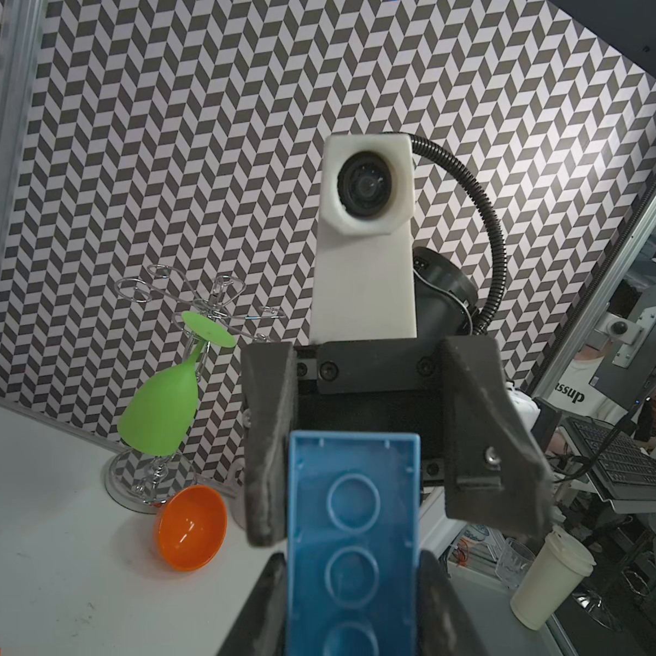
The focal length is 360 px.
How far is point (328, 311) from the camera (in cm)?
16.5
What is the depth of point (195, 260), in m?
0.67
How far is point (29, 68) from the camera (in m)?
0.57
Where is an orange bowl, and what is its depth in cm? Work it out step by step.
Position in the image: (193, 515)
Opposite edges: (167, 502), (216, 551)
Apparent size = √((216 − 167)² + (551 − 502)²) = 69 px
Physical size ≈ 10.3 cm
Depth = focal length × physical size / apparent size = 360 × 10.3 / 69 = 53.7 cm
